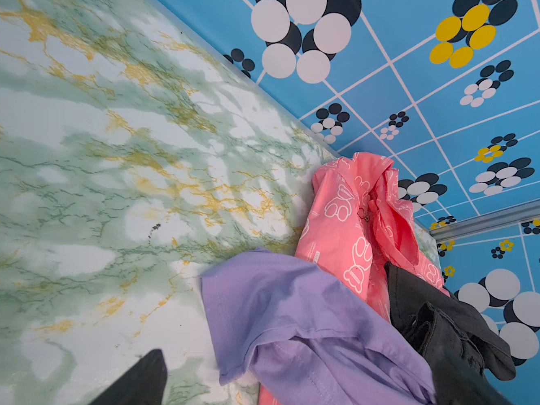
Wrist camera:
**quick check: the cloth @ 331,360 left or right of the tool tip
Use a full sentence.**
The lateral correction needed for the cloth @ 331,360 is to the right.

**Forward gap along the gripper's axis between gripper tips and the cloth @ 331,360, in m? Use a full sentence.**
Along where the gripper points, the separation between its tips and the cloth @ 331,360 is 0.132 meters.

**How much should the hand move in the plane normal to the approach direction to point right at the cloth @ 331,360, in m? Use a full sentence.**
In gripper coordinates, pointing the fingers straight at the cloth @ 331,360 calls for a shift of 0.039 meters to the right and 0.182 meters down.

